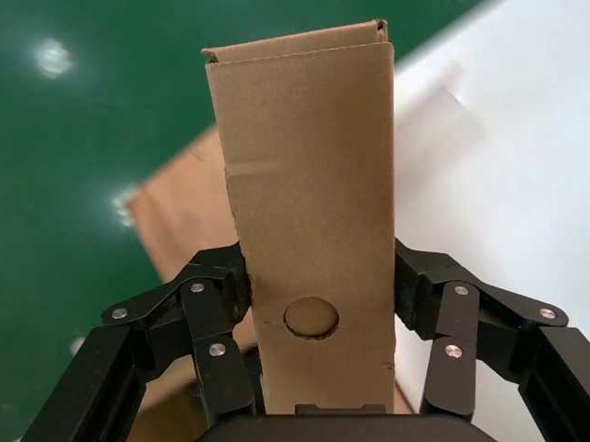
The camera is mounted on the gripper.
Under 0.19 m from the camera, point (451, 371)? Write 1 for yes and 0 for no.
1
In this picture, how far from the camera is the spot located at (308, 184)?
About 0.13 m.
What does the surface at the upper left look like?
It is a smooth, dark green surface with shiny reflections.
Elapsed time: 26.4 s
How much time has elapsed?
26.4 s
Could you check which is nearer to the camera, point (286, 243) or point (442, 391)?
Point (442, 391).
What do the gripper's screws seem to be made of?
They seem to be made of shiny metal.
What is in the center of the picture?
It is a brown cardboard box with a round cutout mark.
